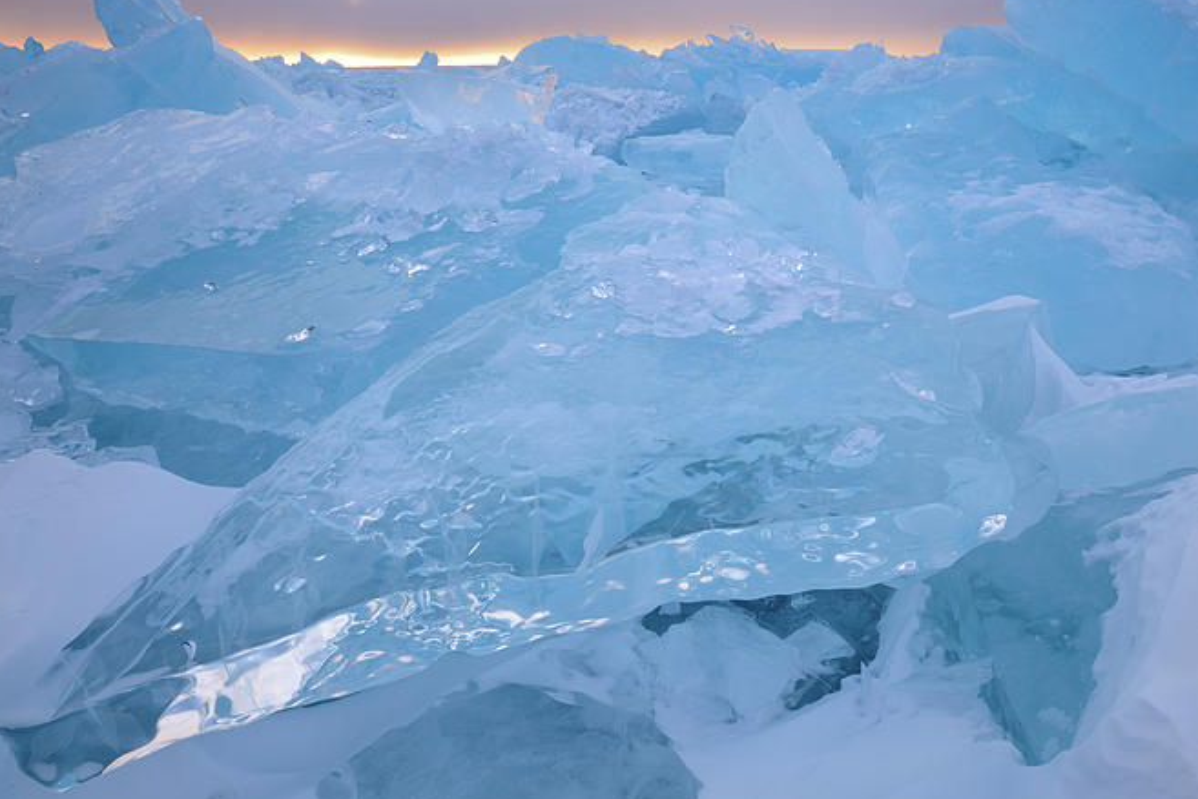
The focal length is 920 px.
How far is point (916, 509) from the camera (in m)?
1.259
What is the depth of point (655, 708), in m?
1.269
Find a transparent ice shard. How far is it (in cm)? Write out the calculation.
Location: (564, 486)
Edge pixels: (10, 719), (1023, 340)
Span in the image = sqrt((1023 - 10)**2 + (719 - 340)**2) = 1082 px
Actual span ~ 150.0 cm
Distance from the camera = focal length * actual span / span in the image = 920 * 150.0 / 1082 = 127.5 cm
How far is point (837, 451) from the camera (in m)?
1.334
